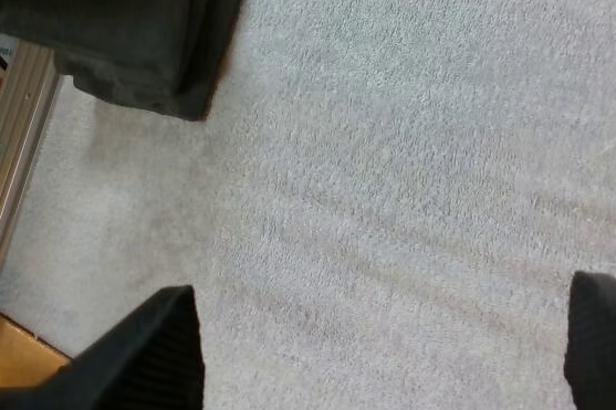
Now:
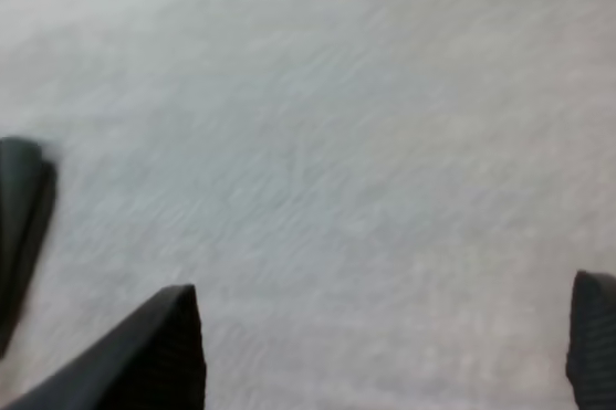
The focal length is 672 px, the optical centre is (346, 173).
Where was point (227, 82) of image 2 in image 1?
out of view
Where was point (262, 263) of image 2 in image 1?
[473, 46]
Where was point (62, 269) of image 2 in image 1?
[261, 41]
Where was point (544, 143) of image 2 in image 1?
out of view
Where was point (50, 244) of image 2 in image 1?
[249, 16]
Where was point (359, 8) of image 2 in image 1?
out of view
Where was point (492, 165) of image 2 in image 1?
out of view
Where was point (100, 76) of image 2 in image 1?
out of view
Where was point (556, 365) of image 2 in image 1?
out of view
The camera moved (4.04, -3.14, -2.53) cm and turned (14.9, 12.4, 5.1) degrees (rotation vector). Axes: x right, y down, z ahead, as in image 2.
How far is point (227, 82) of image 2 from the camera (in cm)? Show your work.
Same point in image 1: out of view, so can't triangulate
Depth by eye ~ 53.7 cm
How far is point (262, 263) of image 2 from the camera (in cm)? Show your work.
Same point in image 1: (473, 46)
Lens distortion: small
With the camera's turn undone = (473, 46) rotated by (-14.9, -12.4, -5.1) degrees = (321, 219)
Shift in x = 321 - 262 = 59 px
Pixels from centre = 321 - 346 = -25 px
Depth = (focal length * move right - pixels from centre * move ahead) / shift = (672 * 4.04 - (-25) * (-2.53)) / 59 = (2714.88 - 63.25) / 59 = 2651.63 / 59 = 44.9 cm
